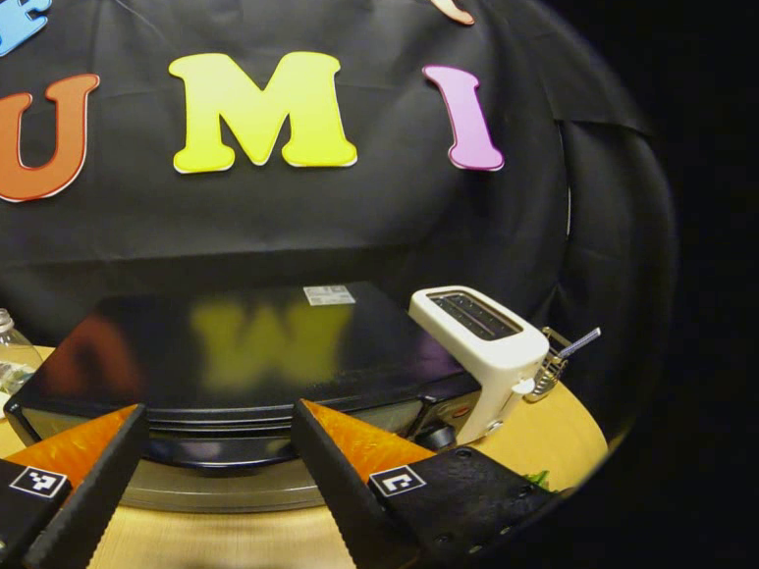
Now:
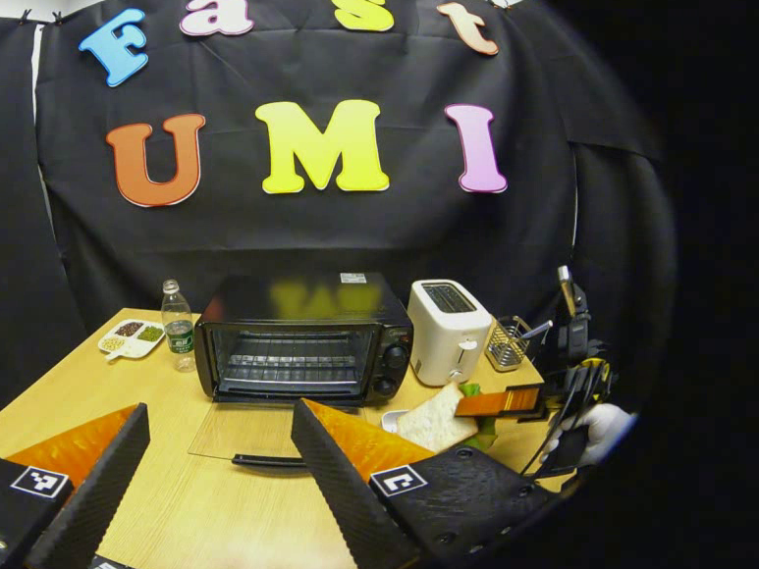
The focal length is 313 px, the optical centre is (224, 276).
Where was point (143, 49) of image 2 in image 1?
[45, 12]
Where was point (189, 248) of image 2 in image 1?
[74, 258]
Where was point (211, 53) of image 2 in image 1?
[123, 7]
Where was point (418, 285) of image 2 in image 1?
[423, 298]
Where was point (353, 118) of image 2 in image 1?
[305, 72]
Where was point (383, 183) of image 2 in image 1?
[349, 156]
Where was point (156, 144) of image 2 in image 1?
[35, 117]
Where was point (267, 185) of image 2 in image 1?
[181, 162]
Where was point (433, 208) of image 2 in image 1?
[416, 190]
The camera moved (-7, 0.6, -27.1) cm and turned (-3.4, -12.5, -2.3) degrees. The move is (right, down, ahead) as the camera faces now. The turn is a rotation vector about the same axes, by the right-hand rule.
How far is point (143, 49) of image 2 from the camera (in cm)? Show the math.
Match in image 1: (45, 12)
Lens distortion: too large to triangulate
Depth ~ 69.1 cm
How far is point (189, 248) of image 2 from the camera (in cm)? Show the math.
Match in image 1: (74, 258)
Lens distortion: too large to triangulate
Depth ~ 87.3 cm
